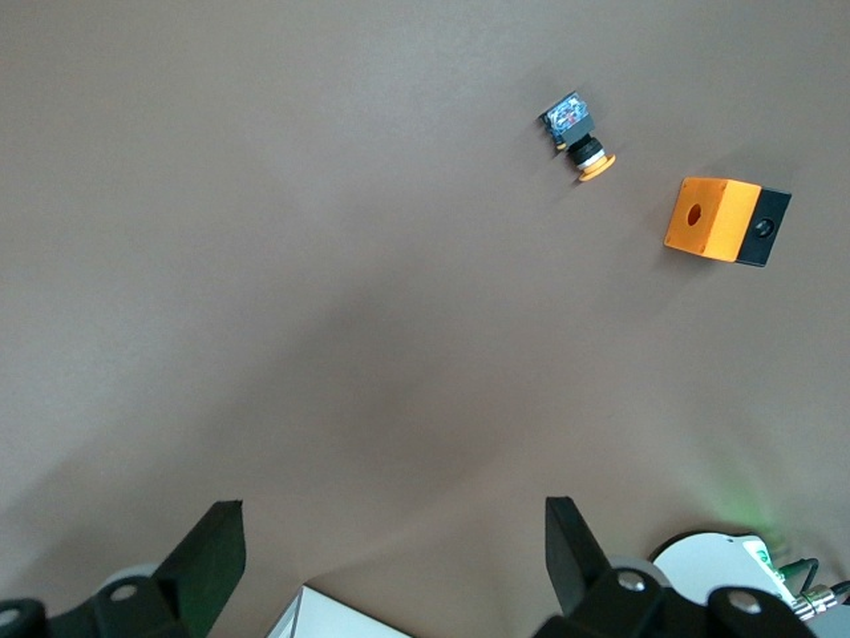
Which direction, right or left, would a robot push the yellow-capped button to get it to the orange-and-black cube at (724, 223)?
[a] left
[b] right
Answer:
[b]
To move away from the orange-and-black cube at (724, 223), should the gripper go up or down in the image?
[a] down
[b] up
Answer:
[a]
